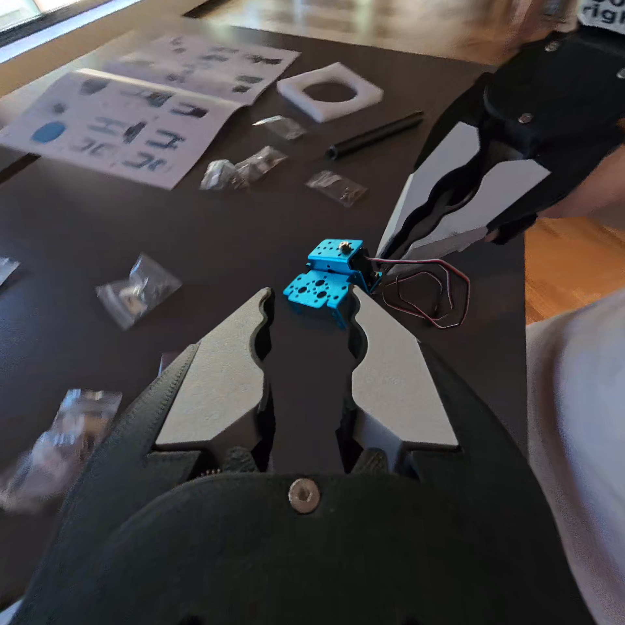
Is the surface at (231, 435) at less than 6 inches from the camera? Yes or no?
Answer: Yes.
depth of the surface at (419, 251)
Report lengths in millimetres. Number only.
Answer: 174
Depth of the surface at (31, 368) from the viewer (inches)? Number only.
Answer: 8.1
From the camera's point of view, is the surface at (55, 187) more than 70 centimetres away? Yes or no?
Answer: No.
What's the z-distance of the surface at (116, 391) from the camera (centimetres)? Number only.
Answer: 19.7
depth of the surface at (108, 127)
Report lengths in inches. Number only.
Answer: 14.1
